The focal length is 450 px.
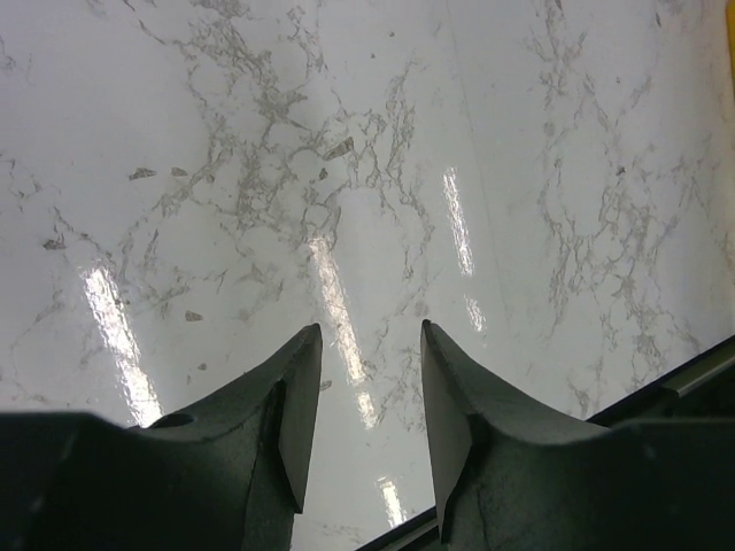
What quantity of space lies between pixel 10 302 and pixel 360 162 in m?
0.23

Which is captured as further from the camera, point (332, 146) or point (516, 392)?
point (332, 146)

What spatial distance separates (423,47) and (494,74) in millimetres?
66

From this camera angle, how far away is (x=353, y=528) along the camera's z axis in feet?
1.14

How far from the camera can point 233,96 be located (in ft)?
0.93

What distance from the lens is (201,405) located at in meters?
0.08

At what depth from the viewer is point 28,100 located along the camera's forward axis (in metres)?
0.24

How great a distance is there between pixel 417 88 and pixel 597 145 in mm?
192

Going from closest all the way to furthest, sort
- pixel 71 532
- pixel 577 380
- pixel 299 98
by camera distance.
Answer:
pixel 71 532 → pixel 299 98 → pixel 577 380

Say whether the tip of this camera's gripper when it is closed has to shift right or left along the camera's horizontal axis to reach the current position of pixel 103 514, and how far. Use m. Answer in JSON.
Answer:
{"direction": "left", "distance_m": 0.021}

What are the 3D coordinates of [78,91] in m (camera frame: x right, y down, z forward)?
(-0.165, -0.104, 0.249)

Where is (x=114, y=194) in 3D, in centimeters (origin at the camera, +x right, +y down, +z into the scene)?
(-15.2, -4.8, 26.1)

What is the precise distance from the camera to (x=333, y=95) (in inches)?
12.09

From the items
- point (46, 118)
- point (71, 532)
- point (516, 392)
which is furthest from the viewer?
point (46, 118)

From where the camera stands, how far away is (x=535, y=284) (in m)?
0.40

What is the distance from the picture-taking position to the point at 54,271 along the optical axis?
0.25m

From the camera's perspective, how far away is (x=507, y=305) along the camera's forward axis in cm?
38.6

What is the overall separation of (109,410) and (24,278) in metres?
0.09

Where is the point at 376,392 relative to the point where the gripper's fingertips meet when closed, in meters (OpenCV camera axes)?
(0.003, 0.069, 0.194)

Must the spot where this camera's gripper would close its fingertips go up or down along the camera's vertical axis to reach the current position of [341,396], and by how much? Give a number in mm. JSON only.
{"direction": "down", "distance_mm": 70}

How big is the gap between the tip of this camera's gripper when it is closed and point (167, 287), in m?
0.18

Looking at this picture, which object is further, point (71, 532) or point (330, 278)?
point (330, 278)

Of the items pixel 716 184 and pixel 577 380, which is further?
pixel 716 184

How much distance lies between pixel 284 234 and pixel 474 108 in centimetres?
18.2

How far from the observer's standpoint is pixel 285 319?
310mm

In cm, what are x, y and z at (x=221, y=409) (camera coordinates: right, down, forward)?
(-2.7, 2.3, 7.8)

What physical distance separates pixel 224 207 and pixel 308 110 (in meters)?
0.09
